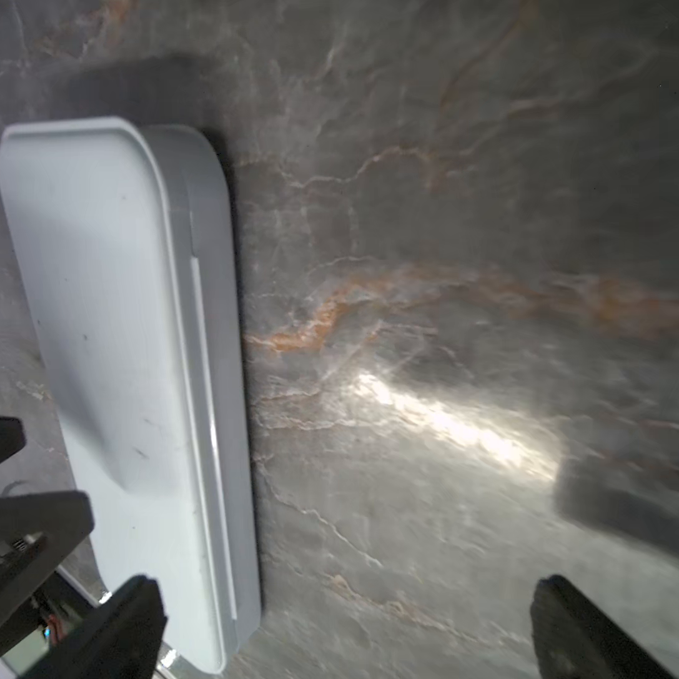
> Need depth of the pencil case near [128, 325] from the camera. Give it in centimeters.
12.7
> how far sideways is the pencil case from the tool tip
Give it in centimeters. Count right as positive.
-6.5
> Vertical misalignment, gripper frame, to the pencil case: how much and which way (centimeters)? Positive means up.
+4.2
